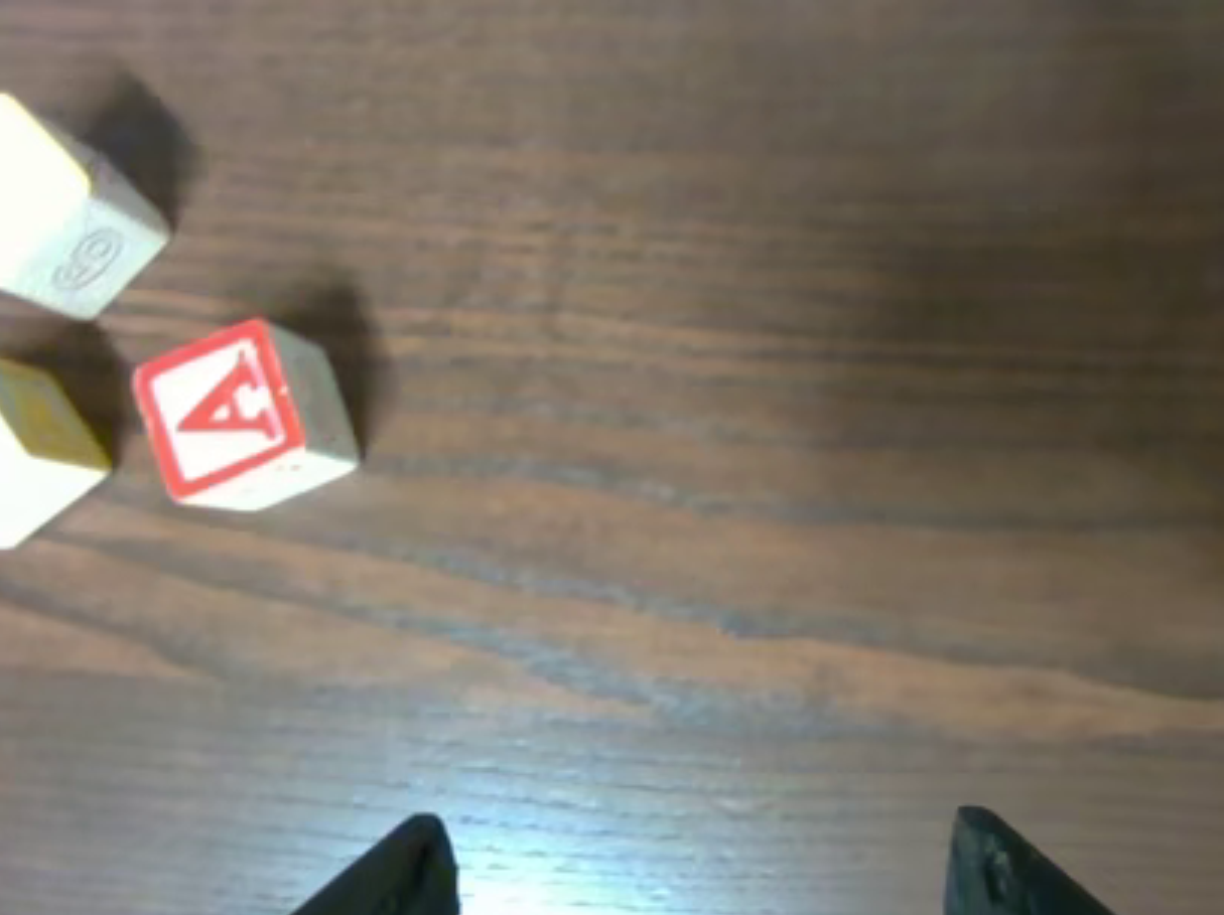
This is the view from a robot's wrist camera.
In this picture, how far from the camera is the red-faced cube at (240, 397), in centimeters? 19.7cm
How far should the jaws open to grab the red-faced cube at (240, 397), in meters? 0.039m
